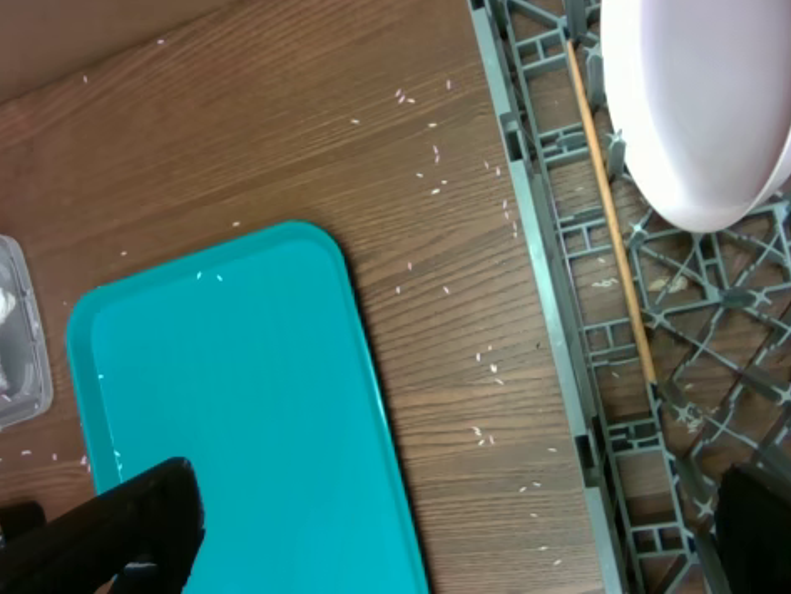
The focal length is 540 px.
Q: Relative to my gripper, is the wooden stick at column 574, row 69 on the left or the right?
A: right
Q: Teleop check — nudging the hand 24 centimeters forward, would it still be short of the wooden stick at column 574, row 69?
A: yes
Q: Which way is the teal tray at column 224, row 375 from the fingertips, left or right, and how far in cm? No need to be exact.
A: left by 21 centimeters
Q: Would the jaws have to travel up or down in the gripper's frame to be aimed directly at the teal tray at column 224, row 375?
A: down
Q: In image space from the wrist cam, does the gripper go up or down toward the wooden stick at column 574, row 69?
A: up
